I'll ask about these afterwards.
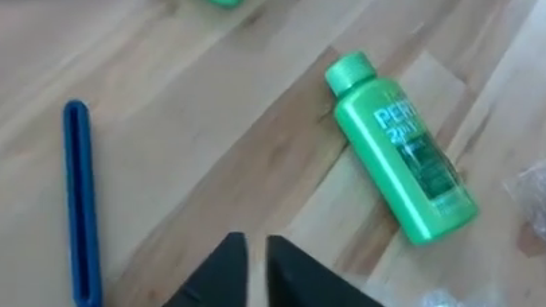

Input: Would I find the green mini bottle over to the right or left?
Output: Right
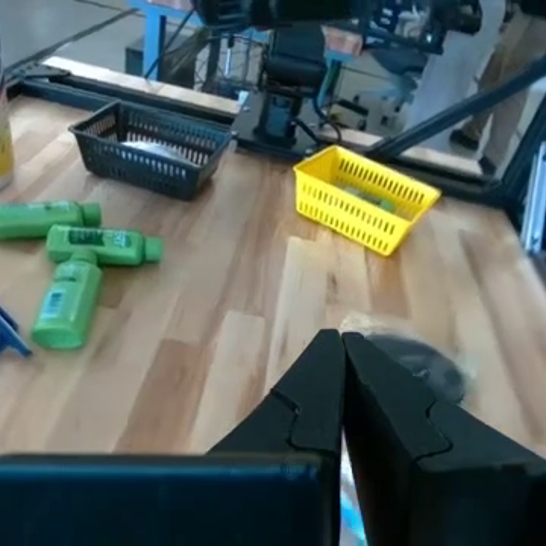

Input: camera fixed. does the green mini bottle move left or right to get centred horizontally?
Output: Right
